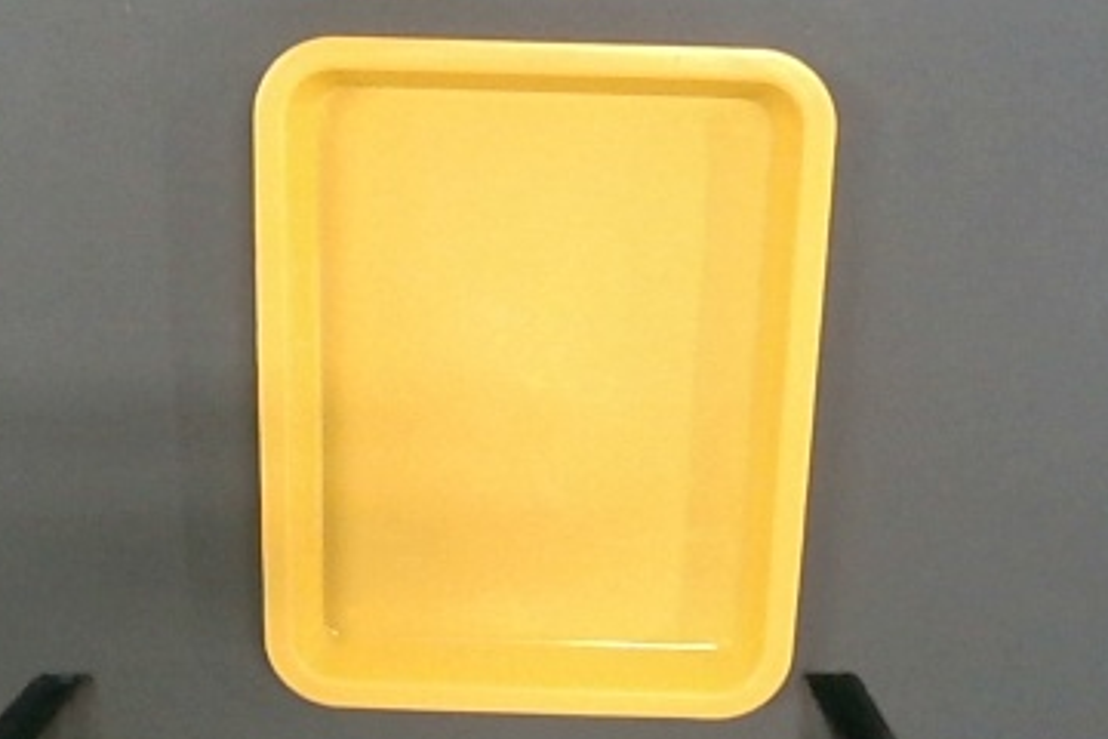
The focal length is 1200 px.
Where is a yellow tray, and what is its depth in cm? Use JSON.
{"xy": [540, 260], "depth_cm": 57.9}
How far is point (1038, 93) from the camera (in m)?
0.558
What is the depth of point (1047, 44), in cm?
55.3
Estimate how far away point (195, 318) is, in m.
0.593
